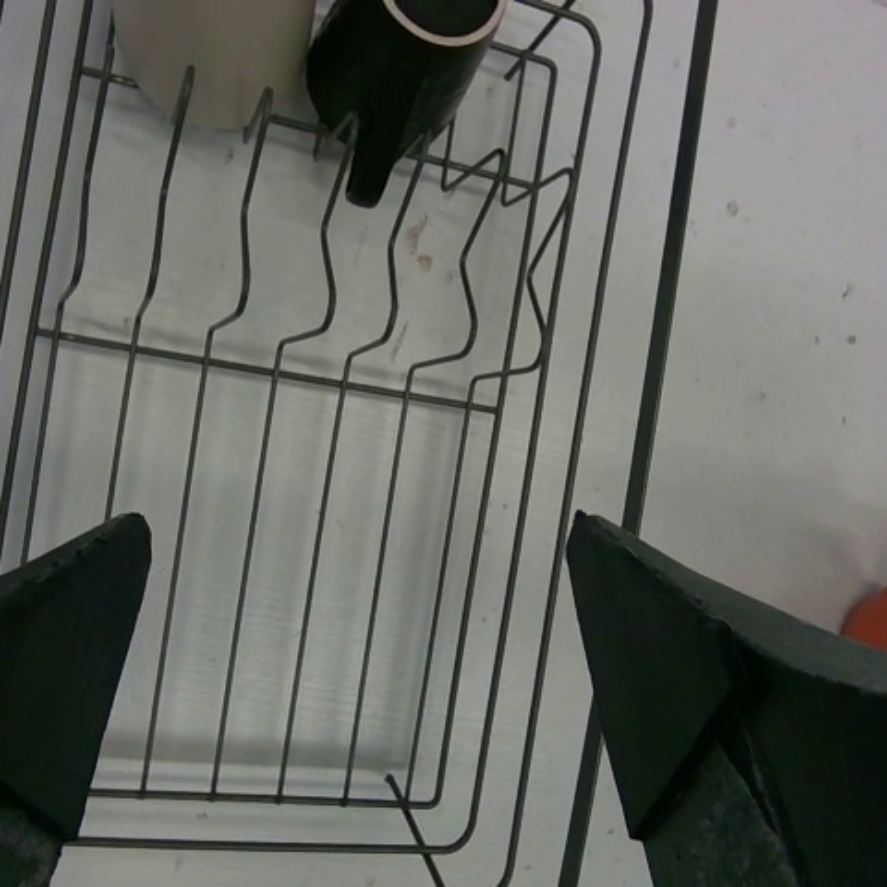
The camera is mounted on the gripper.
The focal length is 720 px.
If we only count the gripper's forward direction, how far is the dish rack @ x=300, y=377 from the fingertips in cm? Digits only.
17.0
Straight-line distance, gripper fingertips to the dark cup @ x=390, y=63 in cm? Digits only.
19.5
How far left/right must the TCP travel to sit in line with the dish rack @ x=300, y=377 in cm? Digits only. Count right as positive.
-3.4
